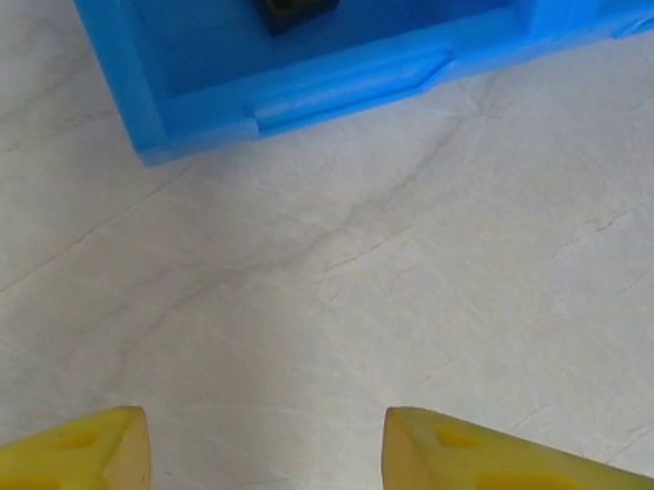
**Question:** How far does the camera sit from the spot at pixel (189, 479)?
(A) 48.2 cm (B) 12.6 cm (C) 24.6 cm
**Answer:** (C)

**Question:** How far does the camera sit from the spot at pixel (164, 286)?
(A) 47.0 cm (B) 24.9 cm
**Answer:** (B)

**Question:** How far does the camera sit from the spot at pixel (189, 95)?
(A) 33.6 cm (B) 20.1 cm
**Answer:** (B)

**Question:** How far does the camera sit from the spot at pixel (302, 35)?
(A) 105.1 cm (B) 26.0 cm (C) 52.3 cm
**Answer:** (B)

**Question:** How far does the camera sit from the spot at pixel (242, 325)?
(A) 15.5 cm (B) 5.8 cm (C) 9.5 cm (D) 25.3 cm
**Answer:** (D)

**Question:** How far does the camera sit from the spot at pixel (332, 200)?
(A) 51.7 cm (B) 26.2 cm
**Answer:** (B)

